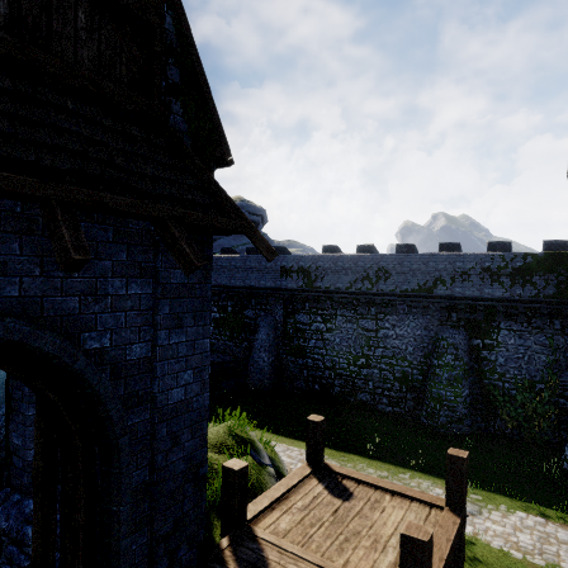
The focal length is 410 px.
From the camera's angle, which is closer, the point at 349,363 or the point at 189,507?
the point at 189,507

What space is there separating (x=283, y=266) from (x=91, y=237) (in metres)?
26.9

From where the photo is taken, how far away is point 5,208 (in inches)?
130

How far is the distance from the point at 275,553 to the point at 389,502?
290cm

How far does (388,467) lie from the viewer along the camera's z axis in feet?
60.6

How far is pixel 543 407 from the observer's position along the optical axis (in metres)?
22.6

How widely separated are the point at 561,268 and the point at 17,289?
24939 mm

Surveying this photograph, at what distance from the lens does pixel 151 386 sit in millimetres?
4715

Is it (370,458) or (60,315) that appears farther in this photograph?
(370,458)

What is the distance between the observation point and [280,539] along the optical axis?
6.48 m

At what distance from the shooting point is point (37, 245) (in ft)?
11.6

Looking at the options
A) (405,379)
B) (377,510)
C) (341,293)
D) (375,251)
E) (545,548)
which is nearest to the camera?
(377,510)

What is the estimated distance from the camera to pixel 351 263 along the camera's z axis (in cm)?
2797

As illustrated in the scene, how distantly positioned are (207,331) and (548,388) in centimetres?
2331

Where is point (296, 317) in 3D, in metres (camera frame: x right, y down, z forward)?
(0.83, 2.58, 30.80)

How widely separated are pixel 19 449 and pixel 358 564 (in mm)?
5710

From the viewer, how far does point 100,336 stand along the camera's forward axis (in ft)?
13.5

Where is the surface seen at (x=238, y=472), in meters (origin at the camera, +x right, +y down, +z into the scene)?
(-0.77, 3.17, 6.78)

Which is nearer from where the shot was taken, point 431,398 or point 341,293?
point 431,398

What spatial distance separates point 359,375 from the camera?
28.2m

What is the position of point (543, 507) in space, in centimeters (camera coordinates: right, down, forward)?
(939, 817, 1536)

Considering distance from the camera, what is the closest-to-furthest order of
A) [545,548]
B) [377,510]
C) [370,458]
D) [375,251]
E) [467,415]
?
[377,510]
[545,548]
[370,458]
[467,415]
[375,251]

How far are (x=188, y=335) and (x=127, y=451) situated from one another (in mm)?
1540
